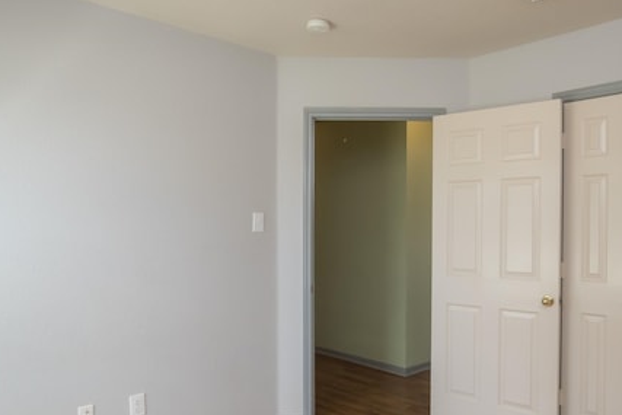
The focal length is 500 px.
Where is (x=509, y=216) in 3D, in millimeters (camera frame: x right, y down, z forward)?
(1177, 52, 2877)

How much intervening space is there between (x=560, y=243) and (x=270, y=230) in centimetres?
179

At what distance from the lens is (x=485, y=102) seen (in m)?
3.26

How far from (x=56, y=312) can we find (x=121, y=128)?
975 millimetres

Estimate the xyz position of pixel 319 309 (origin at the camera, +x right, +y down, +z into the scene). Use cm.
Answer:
(10, 106, 519)

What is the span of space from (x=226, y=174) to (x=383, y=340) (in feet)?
7.63

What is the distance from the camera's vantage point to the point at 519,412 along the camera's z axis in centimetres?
282

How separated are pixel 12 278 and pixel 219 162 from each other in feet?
4.01

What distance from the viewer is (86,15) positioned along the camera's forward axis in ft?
8.73

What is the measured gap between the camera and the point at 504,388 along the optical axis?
9.47ft

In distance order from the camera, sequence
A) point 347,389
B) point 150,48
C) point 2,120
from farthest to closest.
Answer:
point 347,389
point 150,48
point 2,120

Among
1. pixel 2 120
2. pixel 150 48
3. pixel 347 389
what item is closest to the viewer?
pixel 2 120

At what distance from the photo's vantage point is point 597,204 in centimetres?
263

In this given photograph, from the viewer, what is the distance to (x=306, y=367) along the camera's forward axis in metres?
3.34

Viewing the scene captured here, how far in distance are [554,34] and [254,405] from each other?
2962 millimetres

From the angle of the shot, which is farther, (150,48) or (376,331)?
(376,331)

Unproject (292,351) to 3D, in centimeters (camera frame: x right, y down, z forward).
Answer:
(-12, 97, 337)

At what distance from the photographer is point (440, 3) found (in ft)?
8.17

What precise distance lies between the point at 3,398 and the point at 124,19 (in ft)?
6.38

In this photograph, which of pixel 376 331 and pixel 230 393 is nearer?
pixel 230 393

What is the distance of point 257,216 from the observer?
329 centimetres

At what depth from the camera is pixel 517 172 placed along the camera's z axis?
285cm

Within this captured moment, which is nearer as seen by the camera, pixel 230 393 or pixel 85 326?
pixel 85 326
